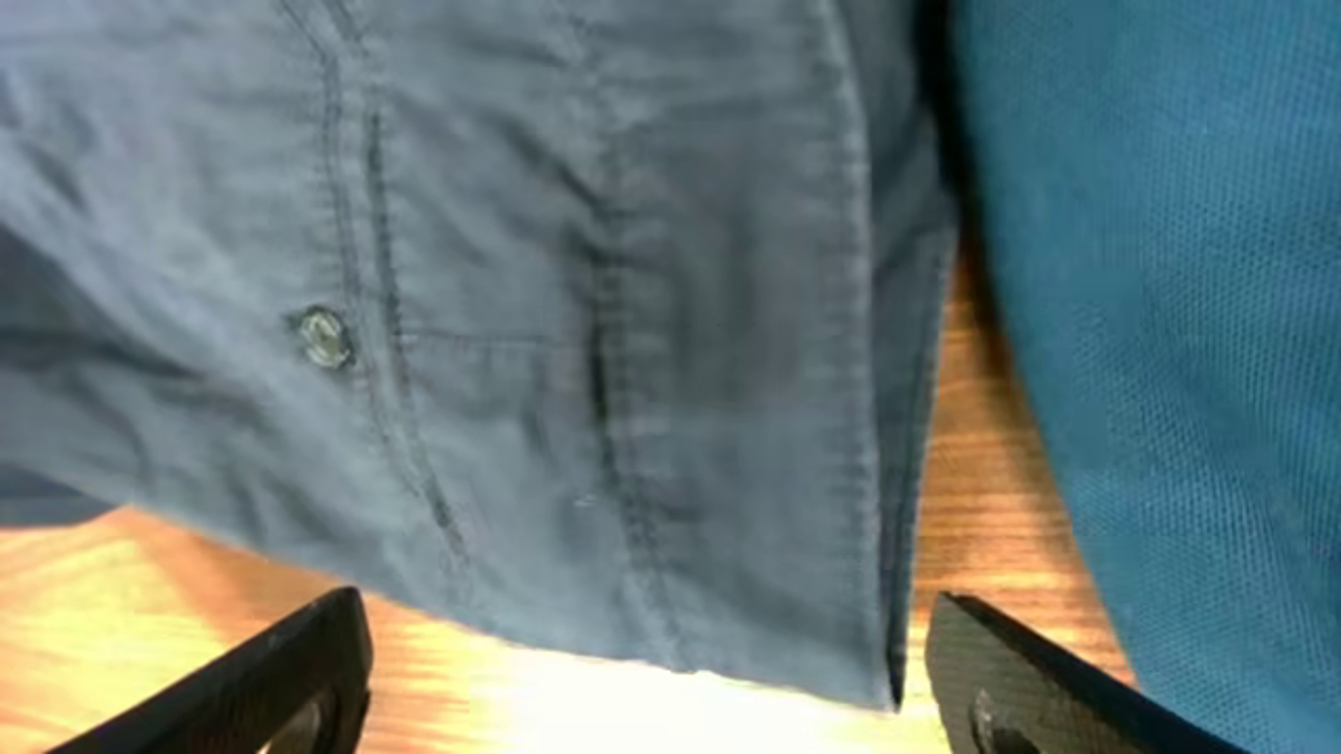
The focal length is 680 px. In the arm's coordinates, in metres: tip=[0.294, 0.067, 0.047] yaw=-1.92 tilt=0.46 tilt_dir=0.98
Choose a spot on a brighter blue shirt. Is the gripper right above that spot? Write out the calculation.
Brighter blue shirt: pixel (1174, 315)
Where the gripper would land: (764, 485)
Error right in the image ≈ 0.058 m
Error up in the image ≈ 0.041 m
Image right, in the arm's axes = (cos(yaw), sin(yaw)) = (cos(-1.92), sin(-1.92)) = (-0.342, -0.940)
Image up, in the arm's axes = (-sin(yaw), cos(yaw)) = (0.940, -0.342)
Move = error right * image right + error up * image up = 0.058 * (-0.342, -0.940) + 0.041 * (0.940, -0.342) = (0.019, -0.069) m
New position = tip + move = (0.294, 0.067) + (0.019, -0.069) = (0.313, -0.002) m
Length of the move = sqrt(0.019^2 + (-0.069)^2) = 0.072 m
Lined up (within 0.02 m)? 0.072 >= 0.02, so no
